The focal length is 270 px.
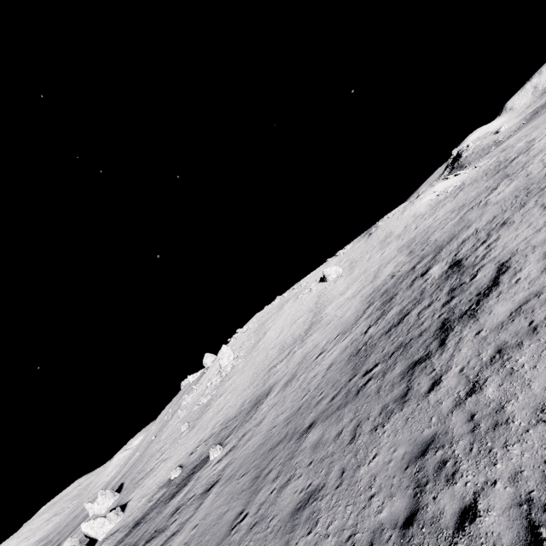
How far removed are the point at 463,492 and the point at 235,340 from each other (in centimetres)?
5491

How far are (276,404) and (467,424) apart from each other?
15523 millimetres

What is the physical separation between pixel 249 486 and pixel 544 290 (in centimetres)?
1357

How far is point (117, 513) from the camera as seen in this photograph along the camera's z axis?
26359 mm

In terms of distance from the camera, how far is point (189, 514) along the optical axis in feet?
48.6

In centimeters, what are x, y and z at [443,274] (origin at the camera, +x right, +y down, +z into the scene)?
(1036, 8, 1662)

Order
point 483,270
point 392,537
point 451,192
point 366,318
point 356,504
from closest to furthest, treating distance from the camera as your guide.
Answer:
1. point 392,537
2. point 356,504
3. point 483,270
4. point 366,318
5. point 451,192

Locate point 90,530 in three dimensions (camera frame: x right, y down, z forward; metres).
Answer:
(-16.67, 23.54, 24.98)

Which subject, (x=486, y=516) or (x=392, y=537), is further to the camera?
(x=392, y=537)

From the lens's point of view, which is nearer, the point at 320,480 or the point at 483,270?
the point at 320,480

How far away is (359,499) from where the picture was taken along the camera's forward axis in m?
6.90

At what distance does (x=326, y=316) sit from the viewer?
3300 centimetres

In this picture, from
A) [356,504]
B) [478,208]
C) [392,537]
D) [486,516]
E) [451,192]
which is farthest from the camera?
[451,192]

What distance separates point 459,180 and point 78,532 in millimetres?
75036

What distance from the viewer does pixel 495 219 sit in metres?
18.2

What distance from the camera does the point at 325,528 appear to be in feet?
22.8

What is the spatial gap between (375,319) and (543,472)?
49.2 feet

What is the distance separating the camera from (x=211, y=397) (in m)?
40.1

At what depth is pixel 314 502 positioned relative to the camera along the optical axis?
8062 millimetres

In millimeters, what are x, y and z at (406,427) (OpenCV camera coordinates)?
(3823, 4433, 7816)

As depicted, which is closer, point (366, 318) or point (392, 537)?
point (392, 537)

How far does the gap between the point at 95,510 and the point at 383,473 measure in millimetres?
43497

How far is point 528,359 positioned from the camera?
6629mm
